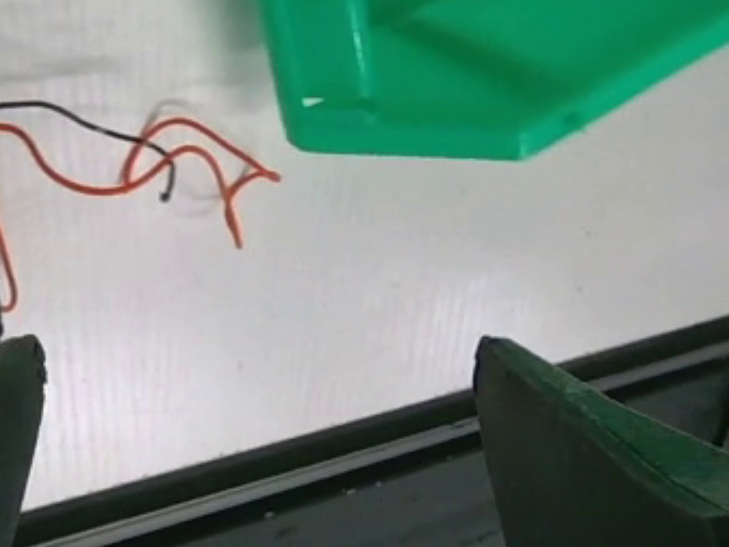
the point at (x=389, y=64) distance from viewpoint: 9.9 inches
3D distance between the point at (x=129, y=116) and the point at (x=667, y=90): 9.2 inches
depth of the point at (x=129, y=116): 9.5 inches
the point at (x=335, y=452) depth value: 14.4 inches
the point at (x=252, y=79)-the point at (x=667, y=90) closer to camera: the point at (x=252, y=79)
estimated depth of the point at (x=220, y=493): 13.4 inches
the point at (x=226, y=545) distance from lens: 13.8 inches
